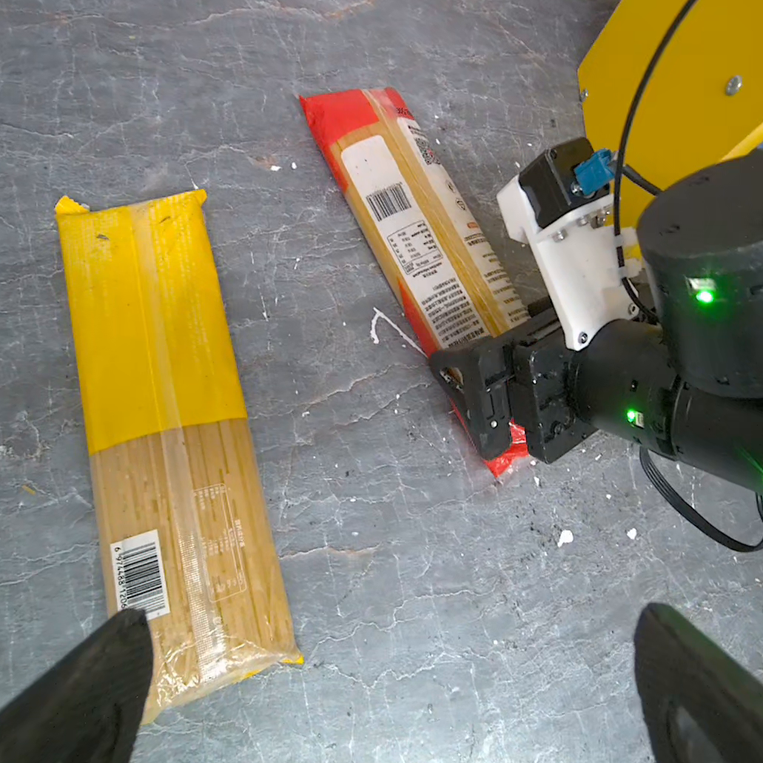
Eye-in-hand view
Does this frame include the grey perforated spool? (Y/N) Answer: N
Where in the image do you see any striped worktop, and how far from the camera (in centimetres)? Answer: no striped worktop in this image
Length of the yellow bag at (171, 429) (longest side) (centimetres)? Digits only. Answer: 26.0
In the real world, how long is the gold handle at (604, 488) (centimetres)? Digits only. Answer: can't see any gold handle
